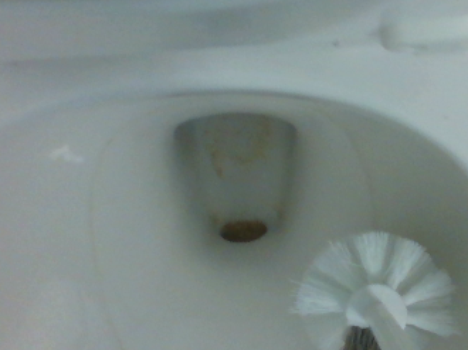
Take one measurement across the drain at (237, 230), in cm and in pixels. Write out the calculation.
Real span ≈ 3.0 cm
Endpoints: (220, 230), (265, 230)
Span in the image = 265 - 220 = 45 px
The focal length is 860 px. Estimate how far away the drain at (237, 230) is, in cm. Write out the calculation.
Depth = focal length * real span / span in the image = 860 * 3.0 / 45 = 57.3 cm
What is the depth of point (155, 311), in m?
0.520
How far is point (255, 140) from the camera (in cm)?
57.5
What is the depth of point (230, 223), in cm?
57.1
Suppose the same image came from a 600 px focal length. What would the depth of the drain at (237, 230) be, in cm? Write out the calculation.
Depth = focal length * real span / span in the image = 600 * 3.0 / 45 = 40.0 cm
